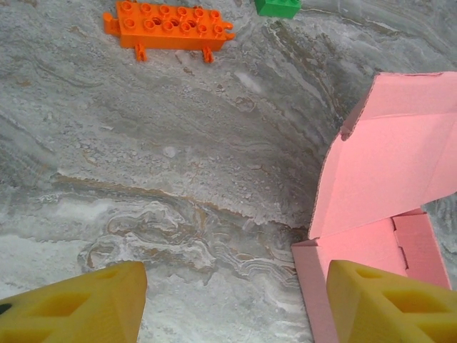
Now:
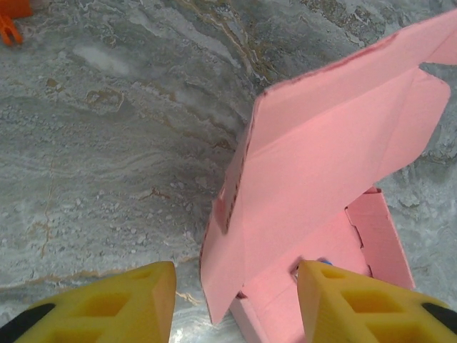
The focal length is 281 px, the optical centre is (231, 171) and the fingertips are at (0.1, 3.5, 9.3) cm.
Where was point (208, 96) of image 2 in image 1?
[304, 119]
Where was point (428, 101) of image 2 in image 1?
out of view
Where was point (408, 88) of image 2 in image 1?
[451, 126]
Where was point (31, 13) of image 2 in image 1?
[219, 50]
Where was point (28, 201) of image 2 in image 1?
[192, 148]
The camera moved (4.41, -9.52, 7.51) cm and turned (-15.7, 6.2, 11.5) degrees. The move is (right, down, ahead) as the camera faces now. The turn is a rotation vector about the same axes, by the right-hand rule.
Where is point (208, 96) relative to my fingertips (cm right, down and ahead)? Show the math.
Same point in image 1: (304, 119)
Lens distortion: small
Corrected for the turn = (304, 119) rotated by (15.7, -6.2, -11.5) degrees = (257, 23)
Shift in y = 23 − 96 = -73 px
Pixels from centre = 23 − 171 = -148 px
Depth = (focal length × move down − pixels from centre × move ahead) ÷ shift = (281 × (-9.52) − (-148) × 7.51) ÷ (-73) = (-2675.12 − (-1111.48)) ÷ (-73) = -1563.64 ÷ (-73) = 21.4 cm
Right of the camera = (x − centre x) × depth ÷ focal length = (208 − 231) × 21.4 ÷ 281 = -1.8 cm
Down from the camera = (y − centre y) × depth ÷ focal length = (96 − 171) × 21.4 ÷ 281 = -5.7 cm
From the fingertips = (right, down, depth) − fingertips = (-1.8, -5.7, 21.4) − (0.1, 3.5, 9.3) = (-1.9, -9.2, 12.1) cm
Between the fingers? no
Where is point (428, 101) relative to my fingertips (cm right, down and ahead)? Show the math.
Same point in image 1: out of view, so can't triangulate
Estimated depth ≈ 19.0 cm
Right of the camera ≈ 13.4 cm
Down from the camera ≈ -4.9 cm
From the fingertips = (right, down, depth) − fingertips = (13.4, -4.9, 19.0) − (0.1, 3.5, 9.3) = (13.3, -8.4, 9.7) cm
Between the fingers? no
